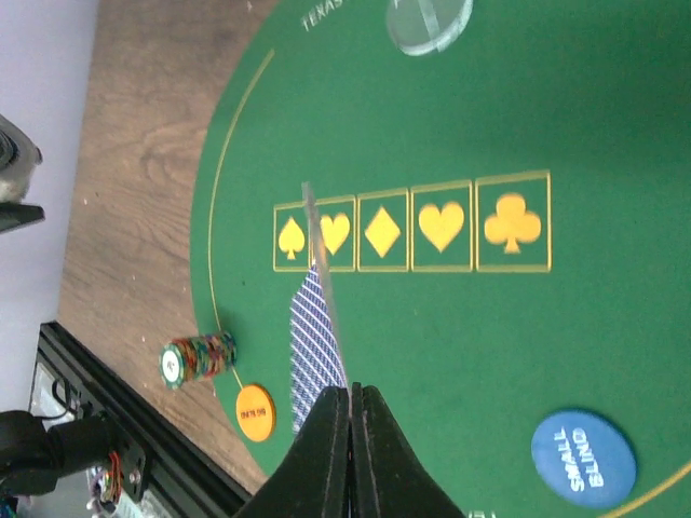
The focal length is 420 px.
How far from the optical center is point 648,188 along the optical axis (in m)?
0.209

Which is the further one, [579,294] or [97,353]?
[97,353]

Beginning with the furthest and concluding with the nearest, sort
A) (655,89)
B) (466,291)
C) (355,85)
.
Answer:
(355,85)
(466,291)
(655,89)

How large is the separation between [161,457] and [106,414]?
120 mm

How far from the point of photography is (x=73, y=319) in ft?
2.108

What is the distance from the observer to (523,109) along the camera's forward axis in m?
0.247

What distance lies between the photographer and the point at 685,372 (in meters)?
0.198

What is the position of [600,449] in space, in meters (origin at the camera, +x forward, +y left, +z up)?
(0.216, -0.133, -0.099)

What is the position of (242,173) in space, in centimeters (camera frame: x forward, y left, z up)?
(40.3, 9.7, 8.2)

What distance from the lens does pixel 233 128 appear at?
0.413m

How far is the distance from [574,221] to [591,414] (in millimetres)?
103

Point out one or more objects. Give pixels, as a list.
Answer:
- card [320,324]

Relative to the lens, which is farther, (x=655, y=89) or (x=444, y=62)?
(x=444, y=62)

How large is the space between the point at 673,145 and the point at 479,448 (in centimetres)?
19.6

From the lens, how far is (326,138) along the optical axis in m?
0.339

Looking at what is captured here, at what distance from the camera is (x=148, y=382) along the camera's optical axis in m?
0.501

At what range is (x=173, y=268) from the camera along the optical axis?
0.475 meters

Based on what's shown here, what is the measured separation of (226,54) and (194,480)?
444mm
